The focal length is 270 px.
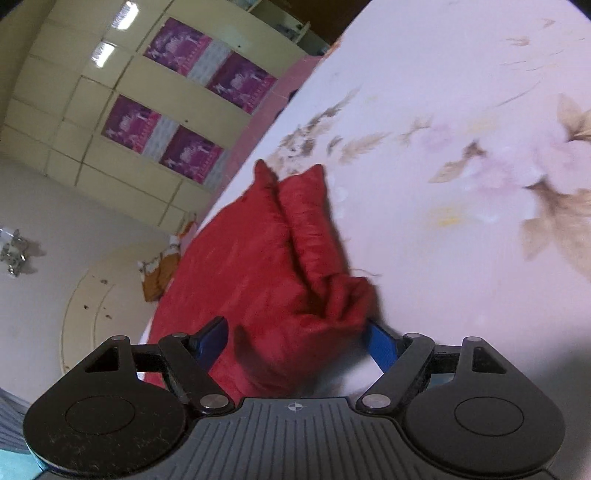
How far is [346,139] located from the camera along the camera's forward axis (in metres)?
0.263

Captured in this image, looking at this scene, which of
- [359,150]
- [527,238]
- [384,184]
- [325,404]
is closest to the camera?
[325,404]

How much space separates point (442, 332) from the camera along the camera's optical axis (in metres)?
0.127

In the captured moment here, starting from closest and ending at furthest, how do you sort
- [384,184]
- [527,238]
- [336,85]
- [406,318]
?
1. [527,238]
2. [406,318]
3. [384,184]
4. [336,85]

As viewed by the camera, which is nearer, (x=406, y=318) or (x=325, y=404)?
(x=325, y=404)

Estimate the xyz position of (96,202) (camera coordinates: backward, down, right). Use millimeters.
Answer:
(-2022, -482, -1845)

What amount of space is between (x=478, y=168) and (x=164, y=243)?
99.93 inches

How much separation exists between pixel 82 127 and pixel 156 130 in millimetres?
714

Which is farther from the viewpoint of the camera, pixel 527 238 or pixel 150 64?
pixel 150 64

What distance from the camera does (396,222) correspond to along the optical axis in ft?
0.587

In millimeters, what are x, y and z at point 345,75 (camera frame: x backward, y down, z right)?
(-320, -249, 67)

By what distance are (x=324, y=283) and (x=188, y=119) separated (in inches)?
92.49

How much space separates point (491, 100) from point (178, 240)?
7.353ft

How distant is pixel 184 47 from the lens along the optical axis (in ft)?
5.253

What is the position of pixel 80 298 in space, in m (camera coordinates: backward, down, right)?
(-1.333, 0.270, -1.367)

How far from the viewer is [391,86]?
0.235m

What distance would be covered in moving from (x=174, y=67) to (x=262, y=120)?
1.031 meters

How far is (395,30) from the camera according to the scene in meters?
0.268

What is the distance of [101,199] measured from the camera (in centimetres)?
204.9

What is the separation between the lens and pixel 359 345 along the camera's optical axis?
0.446ft

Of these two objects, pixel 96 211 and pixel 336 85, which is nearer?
pixel 336 85

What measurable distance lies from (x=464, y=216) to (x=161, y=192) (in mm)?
2567

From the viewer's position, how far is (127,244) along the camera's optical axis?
1981 mm
